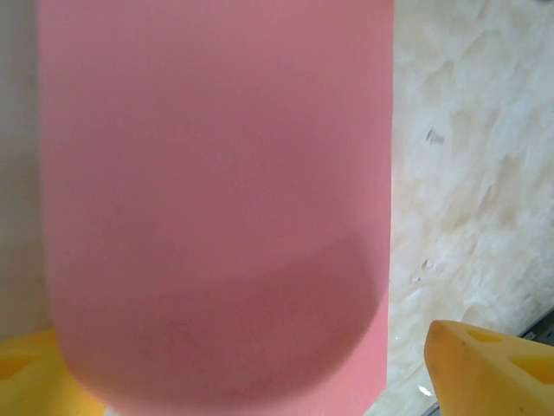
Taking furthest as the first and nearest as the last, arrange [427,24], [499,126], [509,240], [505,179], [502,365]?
[509,240]
[505,179]
[499,126]
[427,24]
[502,365]

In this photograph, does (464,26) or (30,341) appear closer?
(30,341)

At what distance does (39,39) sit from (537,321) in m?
0.46

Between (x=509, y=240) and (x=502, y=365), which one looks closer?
(x=502, y=365)

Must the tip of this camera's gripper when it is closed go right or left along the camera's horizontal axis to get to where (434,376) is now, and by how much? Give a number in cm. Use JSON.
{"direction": "right", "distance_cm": 4.3}

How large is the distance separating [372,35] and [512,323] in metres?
0.32

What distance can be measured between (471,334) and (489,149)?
13.4 centimetres

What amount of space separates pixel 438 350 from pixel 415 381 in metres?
0.17

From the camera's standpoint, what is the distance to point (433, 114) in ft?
0.47

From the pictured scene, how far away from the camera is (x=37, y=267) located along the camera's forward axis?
80mm

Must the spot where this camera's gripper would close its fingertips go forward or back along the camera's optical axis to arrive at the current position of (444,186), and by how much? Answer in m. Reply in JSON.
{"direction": "forward", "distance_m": 0.072}

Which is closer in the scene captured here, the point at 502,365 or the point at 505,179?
the point at 502,365

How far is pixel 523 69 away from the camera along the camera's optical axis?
0.556 ft

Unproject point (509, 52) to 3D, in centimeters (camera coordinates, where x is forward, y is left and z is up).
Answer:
(15.7, -11.1, 7.4)

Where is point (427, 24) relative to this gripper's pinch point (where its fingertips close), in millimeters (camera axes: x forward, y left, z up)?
(29, -56, 102)

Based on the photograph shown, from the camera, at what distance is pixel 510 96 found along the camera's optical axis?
0.17 metres

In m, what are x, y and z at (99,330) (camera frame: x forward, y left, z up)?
(0.083, 0.042, -0.029)

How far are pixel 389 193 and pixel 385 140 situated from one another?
25mm

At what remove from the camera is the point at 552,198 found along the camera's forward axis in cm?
25.5

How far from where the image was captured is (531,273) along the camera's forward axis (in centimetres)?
28.8

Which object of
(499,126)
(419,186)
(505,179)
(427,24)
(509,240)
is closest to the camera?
(427,24)

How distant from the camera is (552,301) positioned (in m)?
0.36

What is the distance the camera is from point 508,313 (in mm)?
293

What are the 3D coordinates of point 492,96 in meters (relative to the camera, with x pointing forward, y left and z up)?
(0.162, -0.107, 0.055)

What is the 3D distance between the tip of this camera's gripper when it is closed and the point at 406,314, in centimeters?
12.2

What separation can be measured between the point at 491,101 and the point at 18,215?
193mm

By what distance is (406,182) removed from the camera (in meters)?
0.15
